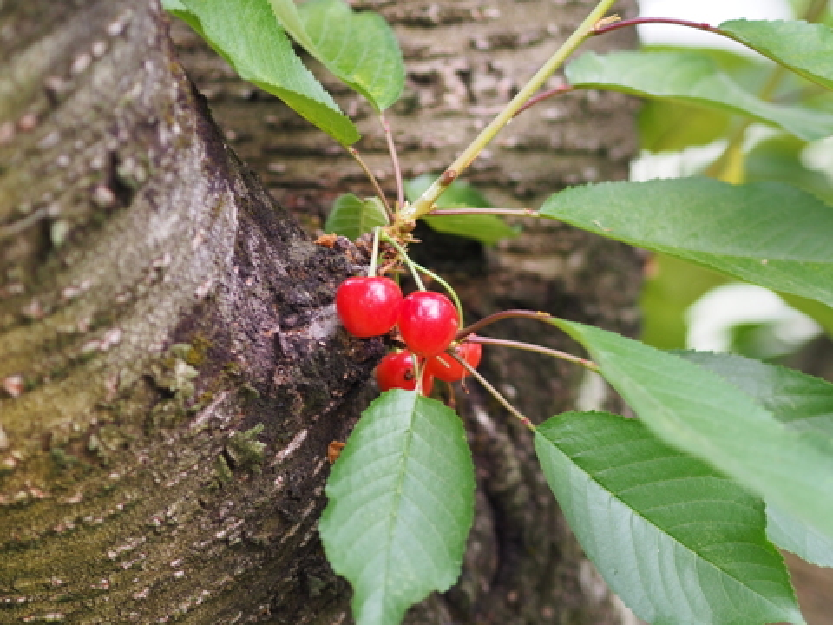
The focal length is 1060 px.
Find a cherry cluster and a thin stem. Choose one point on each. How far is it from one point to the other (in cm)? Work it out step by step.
Cherry cluster: pixel (413, 328), depth ≈ 28.7 cm
Thin stem: pixel (537, 349), depth ≈ 29.9 cm
Difference across the image ≈ 3.5 cm
Depth difference = 29.9 − 28.7 = 1.2 cm
Straight-line distance = √(difference across the image² + depth difference²) = √(3.5² + 1.2²) = 3.7 cm
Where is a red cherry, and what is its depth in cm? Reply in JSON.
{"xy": [368, 306], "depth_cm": 28.4}
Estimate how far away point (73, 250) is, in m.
0.243
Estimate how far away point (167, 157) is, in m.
0.255
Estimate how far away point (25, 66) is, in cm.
22.9
